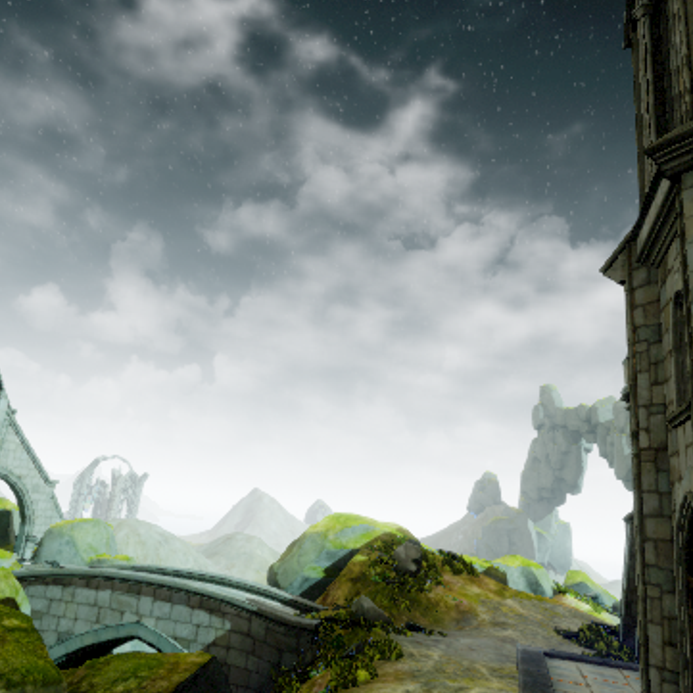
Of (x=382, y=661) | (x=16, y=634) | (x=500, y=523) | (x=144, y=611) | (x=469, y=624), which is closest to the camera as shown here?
(x=16, y=634)

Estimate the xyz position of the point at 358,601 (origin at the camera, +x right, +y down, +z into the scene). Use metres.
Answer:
(0.29, 7.63, 18.97)

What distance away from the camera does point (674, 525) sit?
10188mm

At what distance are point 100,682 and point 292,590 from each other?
51.6ft

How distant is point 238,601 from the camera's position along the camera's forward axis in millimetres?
19696

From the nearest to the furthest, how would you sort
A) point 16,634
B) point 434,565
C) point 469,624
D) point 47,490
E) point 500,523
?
point 16,634
point 469,624
point 434,565
point 47,490
point 500,523

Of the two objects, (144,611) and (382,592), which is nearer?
(144,611)

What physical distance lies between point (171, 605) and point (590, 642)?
45.2 feet

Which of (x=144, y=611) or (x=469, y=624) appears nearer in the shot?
(x=144, y=611)

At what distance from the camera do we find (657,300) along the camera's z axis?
1146 cm

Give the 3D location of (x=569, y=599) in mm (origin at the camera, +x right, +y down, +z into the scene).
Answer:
(11555, 13143, 33424)

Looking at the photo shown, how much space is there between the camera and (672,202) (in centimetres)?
969

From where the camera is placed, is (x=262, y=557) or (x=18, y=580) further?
(x=262, y=557)

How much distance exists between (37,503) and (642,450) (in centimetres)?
3031

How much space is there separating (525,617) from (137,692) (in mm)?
17357

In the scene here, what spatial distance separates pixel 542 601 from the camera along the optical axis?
1051 inches

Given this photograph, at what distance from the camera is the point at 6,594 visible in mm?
20913

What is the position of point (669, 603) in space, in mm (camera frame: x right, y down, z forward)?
(5082, 4041, 10195)

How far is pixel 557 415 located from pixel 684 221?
74.9 metres

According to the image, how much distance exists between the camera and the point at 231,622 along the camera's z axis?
64.7 feet

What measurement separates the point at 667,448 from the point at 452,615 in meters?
14.0

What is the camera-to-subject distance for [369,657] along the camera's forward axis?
627 inches

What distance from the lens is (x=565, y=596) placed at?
3457cm
